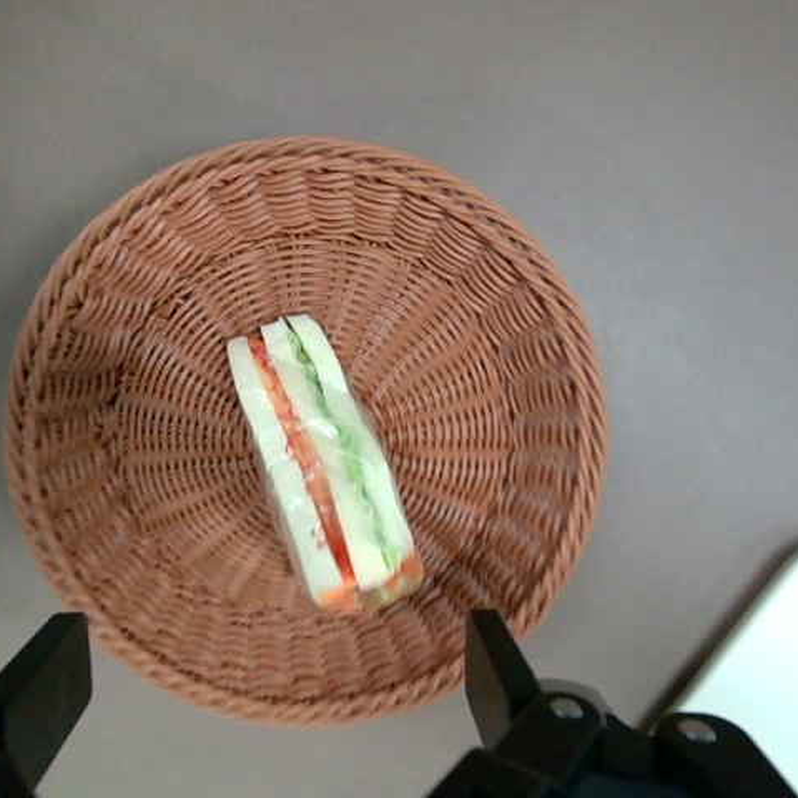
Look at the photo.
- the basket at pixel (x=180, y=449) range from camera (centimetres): 35
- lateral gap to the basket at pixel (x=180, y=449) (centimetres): 8 left
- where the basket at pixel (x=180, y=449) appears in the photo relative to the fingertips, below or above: above
